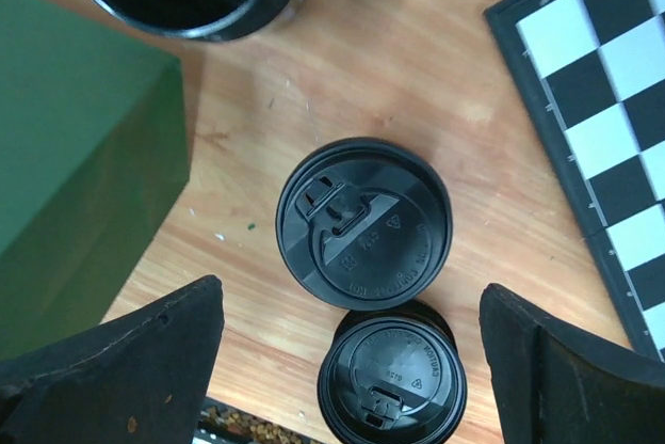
1. From this vantage point, how far off is the black cup near column 167, row 13?
[A] 20.6 centimeters [B] 11.5 centimeters
A
2. open gripper how much for the black plastic lid near column 365, row 207?
[A] 8.8 centimeters [B] 1.8 centimeters [C] 4.0 centimeters [D] 0.8 centimeters
A
